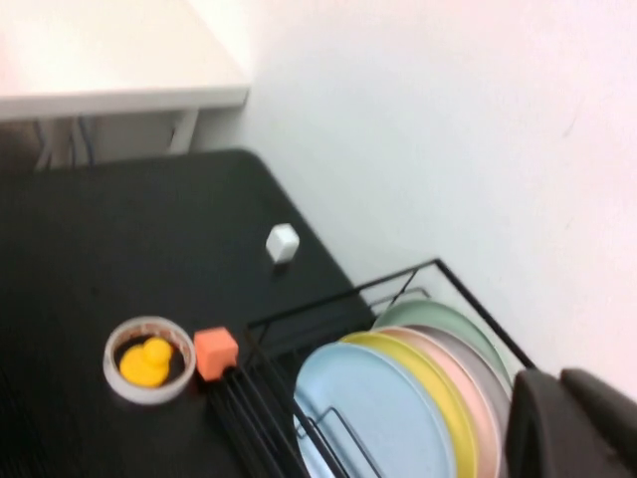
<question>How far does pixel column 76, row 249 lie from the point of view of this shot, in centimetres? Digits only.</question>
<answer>70.8</answer>
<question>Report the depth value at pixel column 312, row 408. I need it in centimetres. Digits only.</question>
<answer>60.6</answer>
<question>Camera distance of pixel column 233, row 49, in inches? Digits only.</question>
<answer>39.2</answer>
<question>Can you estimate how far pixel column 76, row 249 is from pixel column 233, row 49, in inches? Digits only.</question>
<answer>18.2</answer>
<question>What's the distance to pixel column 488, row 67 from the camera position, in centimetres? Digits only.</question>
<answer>66.2</answer>
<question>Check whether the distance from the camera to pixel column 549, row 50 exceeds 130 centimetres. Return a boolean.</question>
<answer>false</answer>
